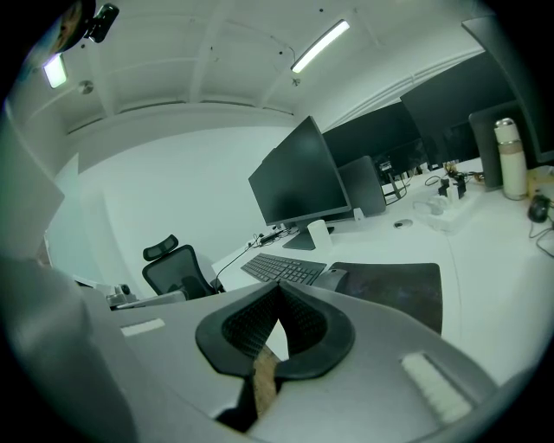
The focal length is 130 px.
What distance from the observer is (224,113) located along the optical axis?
203.3 cm

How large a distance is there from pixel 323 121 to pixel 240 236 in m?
3.303

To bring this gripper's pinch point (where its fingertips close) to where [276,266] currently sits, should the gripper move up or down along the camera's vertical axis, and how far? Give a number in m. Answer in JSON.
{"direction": "down", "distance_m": 0.120}

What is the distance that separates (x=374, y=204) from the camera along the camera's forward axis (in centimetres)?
46.5

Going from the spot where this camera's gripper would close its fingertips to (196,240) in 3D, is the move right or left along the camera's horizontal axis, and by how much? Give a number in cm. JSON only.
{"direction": "left", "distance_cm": 98.2}

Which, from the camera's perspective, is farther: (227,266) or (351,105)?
(351,105)

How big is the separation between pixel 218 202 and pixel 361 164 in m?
1.670

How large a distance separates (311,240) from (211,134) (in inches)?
90.83

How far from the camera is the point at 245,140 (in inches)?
84.56

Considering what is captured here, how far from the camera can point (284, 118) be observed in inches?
117.88

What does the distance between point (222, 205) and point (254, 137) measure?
5.102 feet

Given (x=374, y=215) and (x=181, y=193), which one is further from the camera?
(x=181, y=193)

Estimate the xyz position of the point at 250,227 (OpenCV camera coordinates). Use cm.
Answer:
(-39.4, 11.9, 184.0)

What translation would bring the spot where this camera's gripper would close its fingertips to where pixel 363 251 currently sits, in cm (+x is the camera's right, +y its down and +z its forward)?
(25.3, 4.0, 22.3)

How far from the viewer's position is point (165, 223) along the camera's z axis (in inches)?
50.05

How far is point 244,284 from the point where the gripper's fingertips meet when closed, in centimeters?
41.7

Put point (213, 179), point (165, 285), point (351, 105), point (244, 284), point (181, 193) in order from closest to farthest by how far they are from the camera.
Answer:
point (244, 284), point (165, 285), point (181, 193), point (213, 179), point (351, 105)

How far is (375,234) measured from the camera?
1.218ft

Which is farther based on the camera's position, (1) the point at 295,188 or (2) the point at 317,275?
(1) the point at 295,188

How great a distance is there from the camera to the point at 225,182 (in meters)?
1.777

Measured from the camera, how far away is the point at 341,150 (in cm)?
61.2

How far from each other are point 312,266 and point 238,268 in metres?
0.426

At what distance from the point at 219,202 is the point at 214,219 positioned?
0.825 feet

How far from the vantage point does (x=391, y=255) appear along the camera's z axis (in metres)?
0.252

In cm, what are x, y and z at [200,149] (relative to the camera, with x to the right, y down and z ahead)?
(-116.8, -104.8, 165.9)

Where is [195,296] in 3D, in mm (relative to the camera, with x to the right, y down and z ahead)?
(-742, 696, 953)

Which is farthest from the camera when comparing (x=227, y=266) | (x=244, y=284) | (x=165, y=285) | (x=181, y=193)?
(x=181, y=193)
